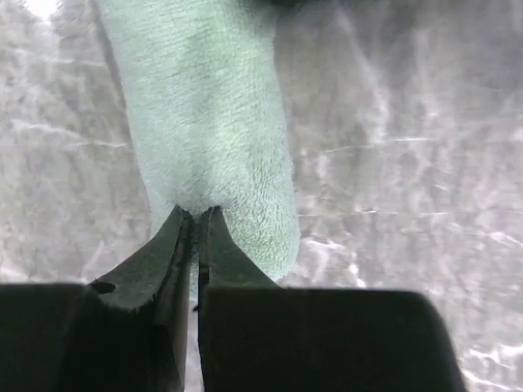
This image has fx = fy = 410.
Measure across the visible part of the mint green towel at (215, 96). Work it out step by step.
Physical span ≈ 5.0 cm
Edge pixels: (127, 107), (278, 89)
Span in pixels = √((278 − 127)² + (107 − 89)²) = 152 px
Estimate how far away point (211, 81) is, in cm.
12.2
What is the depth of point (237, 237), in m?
0.143
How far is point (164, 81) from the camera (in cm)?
12.3
